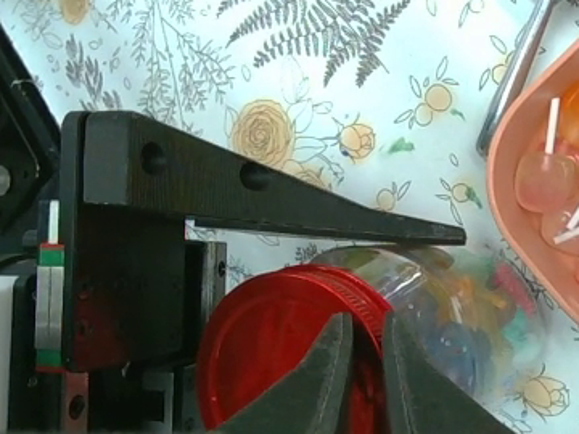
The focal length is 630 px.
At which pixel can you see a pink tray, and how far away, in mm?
(499,177), 219 mm

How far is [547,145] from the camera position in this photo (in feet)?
0.733

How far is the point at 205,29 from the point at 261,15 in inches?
1.52

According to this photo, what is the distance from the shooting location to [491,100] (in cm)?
26.0

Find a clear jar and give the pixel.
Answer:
(478, 322)

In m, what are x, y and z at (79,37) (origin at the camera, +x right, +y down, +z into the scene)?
(-0.129, -0.111, 0.417)

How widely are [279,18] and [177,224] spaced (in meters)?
0.173

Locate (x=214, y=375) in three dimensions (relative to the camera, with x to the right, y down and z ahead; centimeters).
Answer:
(-2.1, 4.5, 18.0)

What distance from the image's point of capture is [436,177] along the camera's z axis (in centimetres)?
27.4

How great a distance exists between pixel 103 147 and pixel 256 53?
0.651 feet

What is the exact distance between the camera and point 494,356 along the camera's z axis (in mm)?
205

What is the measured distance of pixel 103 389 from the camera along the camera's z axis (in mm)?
182

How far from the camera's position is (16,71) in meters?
0.452

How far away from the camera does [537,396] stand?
0.806 feet

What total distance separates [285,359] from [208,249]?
65 millimetres

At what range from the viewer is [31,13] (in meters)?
0.446

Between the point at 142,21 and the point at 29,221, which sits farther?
the point at 29,221

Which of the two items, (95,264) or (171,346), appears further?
(171,346)

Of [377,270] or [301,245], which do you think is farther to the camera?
[301,245]
